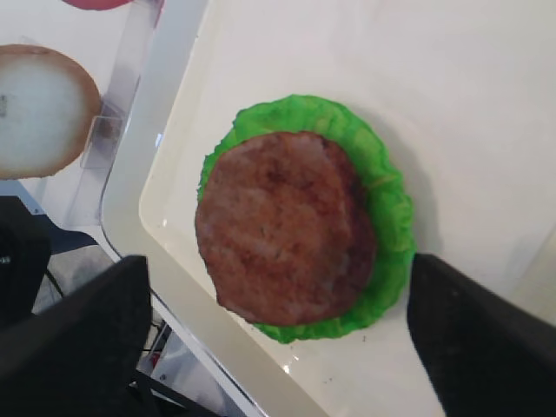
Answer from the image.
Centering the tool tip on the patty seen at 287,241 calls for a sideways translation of 0.003 metres to the right.
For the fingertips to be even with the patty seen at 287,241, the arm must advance 0.049 metres.
